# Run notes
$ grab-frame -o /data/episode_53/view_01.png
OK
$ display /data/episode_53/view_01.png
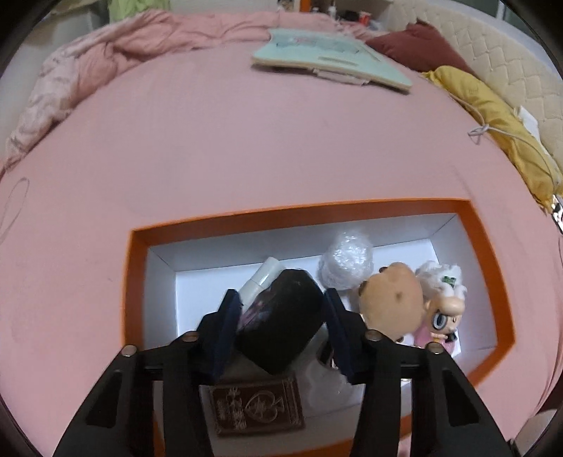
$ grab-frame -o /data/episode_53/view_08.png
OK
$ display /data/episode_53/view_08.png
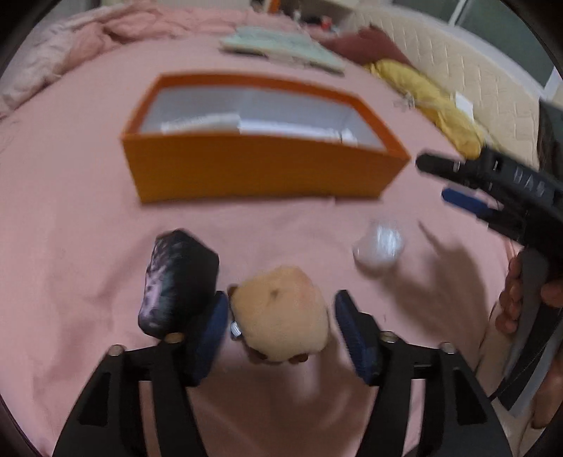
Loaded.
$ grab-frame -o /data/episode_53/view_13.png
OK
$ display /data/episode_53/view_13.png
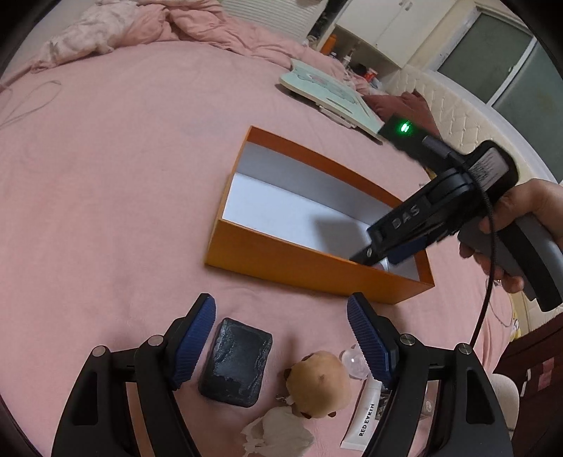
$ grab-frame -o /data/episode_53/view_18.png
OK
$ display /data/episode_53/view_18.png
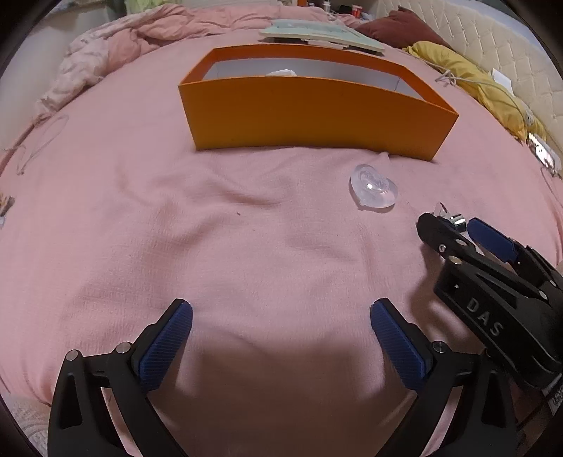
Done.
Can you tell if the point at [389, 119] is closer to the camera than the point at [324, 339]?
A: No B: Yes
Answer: A
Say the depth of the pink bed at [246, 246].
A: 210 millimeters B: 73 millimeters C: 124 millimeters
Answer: C
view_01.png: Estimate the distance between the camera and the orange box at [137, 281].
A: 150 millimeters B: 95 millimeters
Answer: B
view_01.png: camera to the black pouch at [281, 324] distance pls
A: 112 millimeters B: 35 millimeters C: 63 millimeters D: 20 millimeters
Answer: A
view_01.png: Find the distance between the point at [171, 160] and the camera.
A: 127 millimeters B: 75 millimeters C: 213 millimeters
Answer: C
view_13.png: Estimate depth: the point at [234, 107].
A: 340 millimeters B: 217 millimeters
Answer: A
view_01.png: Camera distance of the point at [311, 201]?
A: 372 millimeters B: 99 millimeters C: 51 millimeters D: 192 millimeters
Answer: D
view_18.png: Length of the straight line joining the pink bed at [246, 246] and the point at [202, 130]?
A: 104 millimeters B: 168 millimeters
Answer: A
